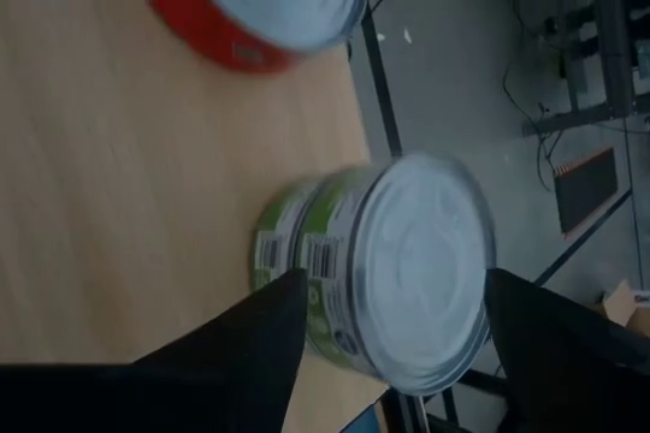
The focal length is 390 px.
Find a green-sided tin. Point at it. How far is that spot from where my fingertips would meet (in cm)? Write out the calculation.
Where the fingertips would meet: at (398, 284), depth ≈ 10.9 cm
Green-sided tin: at (379, 284), depth ≈ 12.7 cm
Ahead = object depth − fingertip depth = 12.7 − 10.9 = 1.8 cm
Right of the fingertips ≈ -0.4 cm
Down from the fingertips ≈ 0.3 cm
Distance = √(ahead² + right² + down²) = √(1.8² + (-0.4)² + 0.3²) = 1.9 cm
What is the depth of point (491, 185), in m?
1.954
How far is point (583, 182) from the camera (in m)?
2.777
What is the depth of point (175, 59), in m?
0.141
